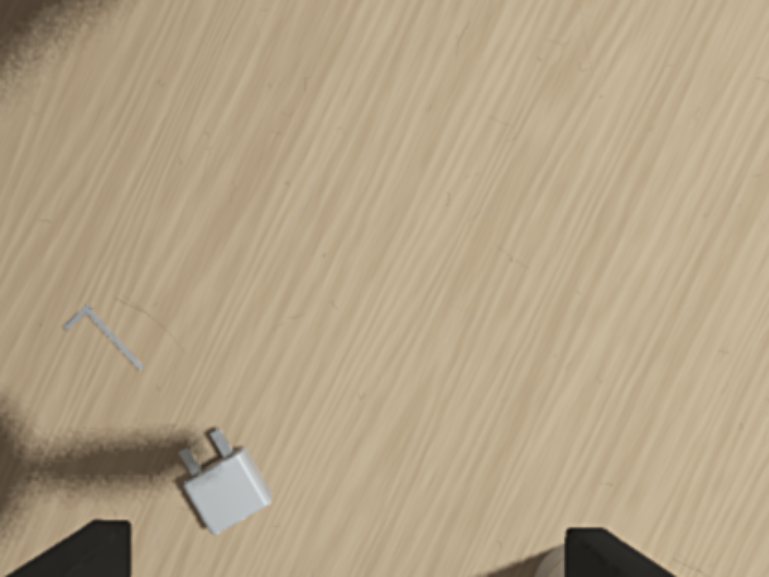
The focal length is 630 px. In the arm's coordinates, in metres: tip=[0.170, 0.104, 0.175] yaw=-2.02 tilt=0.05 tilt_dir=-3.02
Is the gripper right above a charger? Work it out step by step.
Charger: at (225, 485)
Spot straight below the gripper: (337, 402)
Offset right in the picture ≈ -0.066 m
Offset up in the picture ≈ -0.047 m
Picture right, in the arm's axes = (cos(yaw), sin(yaw)) = (cos(-2.02), sin(-2.02)) = (-0.434, -0.901)
Picture up, in the arm's axes = (-sin(yaw), cos(yaw)) = (0.901, -0.434)
Move = offset right * picture right + offset up * picture up = -0.066 * (-0.434, -0.901) + (-0.047) * (0.901, -0.434) = (-0.014, 0.080) m
Goal = tip + move = (0.170, 0.104) + (-0.014, 0.080) = (0.156, 0.184) m
Length of the move = sqrt((-0.014)^2 + 0.080^2) = 0.081 m
Lined up (within 0.02 m)? 0.081 >= 0.02, so no
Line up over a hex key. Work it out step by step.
Hex key: at (106, 330)
Spot straight below the gripper: (337, 402)
Offset right in the picture ≈ -0.141 m
Offset up in the picture ≈ 0.043 m
Picture right, in the arm's axes = (cos(yaw), sin(yaw)) = (cos(-2.02), sin(-2.02)) = (-0.434, -0.901)
Picture up, in the arm's axes = (-sin(yaw), cos(yaw)) = (0.901, -0.434)
Move = offset right * picture right + offset up * picture up = -0.141 * (-0.434, -0.901) + 0.043 * (0.901, -0.434) = (0.100, 0.108) m
Goal = tip + move = (0.170, 0.104) + (0.100, 0.108) = (0.270, 0.212) m
Length of the move = sqrt(0.100^2 + 0.108^2) = 0.147 m
Already lined up (within 0.02 m)? 0.147 >= 0.02, so no
